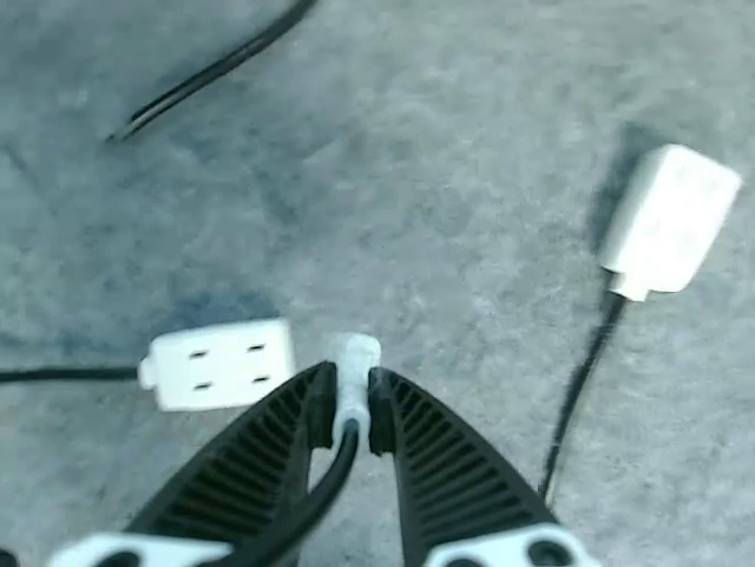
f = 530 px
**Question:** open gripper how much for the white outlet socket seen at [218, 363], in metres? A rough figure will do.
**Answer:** 0.03 metres.

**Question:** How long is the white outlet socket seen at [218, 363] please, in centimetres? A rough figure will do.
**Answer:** 6 centimetres.

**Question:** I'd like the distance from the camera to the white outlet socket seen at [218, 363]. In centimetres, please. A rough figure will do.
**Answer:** 20 centimetres.

